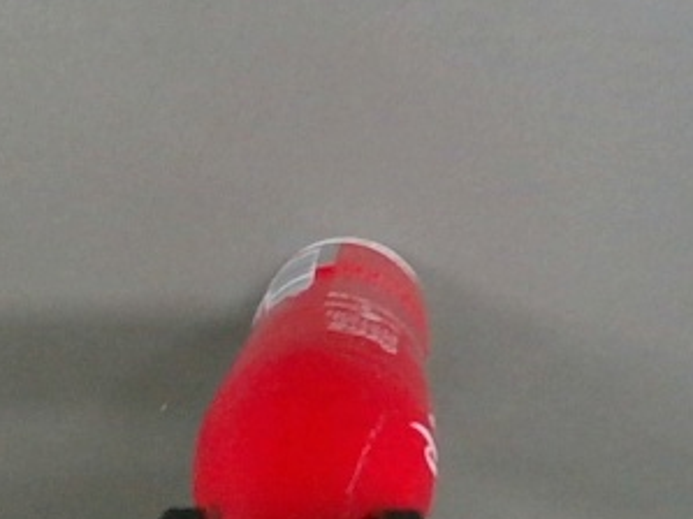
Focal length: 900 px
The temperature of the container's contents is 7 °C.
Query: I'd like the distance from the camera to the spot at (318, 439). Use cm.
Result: 15.4
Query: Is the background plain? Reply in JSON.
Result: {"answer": "yes"}
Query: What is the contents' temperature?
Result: 7 °C
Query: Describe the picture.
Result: A shiny red cylindrical container with white printing is seen against a plain grey surface, with dark gripper tips at the bottom edge.
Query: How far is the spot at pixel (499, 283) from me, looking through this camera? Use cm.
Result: 28.6
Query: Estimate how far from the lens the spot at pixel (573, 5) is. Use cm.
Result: 26.4
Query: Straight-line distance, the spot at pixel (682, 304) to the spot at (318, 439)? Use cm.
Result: 17.3
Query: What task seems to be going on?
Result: Gripping a red container
